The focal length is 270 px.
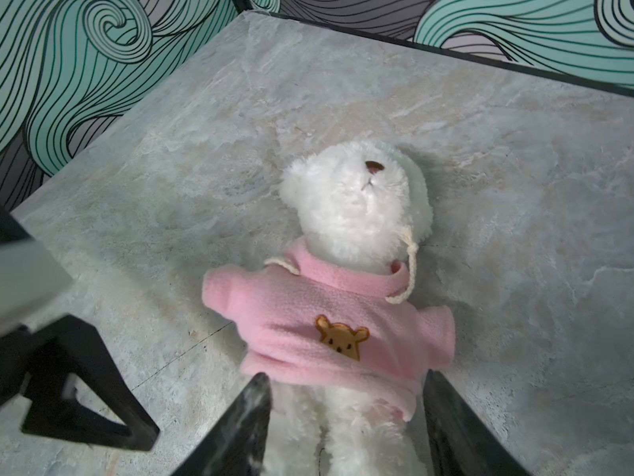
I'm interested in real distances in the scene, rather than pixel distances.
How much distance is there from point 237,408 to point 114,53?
0.710 metres

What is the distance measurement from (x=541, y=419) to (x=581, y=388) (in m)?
0.039

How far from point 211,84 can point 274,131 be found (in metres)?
0.209

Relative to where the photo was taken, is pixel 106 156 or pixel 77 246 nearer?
pixel 77 246

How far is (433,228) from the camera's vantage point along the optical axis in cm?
27.4

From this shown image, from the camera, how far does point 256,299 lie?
17.3 cm

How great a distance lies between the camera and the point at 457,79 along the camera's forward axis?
1.162 ft

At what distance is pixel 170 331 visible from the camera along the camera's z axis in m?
0.319

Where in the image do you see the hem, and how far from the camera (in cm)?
(386,391), 15.2 cm

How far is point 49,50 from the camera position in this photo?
0.502m

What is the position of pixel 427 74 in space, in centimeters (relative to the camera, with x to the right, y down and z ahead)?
(16.4, -22.4, 37.4)

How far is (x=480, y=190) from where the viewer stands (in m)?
0.276

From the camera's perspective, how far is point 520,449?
18.3 cm

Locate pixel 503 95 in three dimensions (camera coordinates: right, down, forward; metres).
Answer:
(0.242, -0.173, 0.320)

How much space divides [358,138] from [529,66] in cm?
26.4

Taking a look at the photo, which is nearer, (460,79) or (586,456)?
(586,456)

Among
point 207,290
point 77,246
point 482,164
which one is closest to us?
point 207,290

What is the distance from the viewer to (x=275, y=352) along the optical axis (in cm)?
15.9
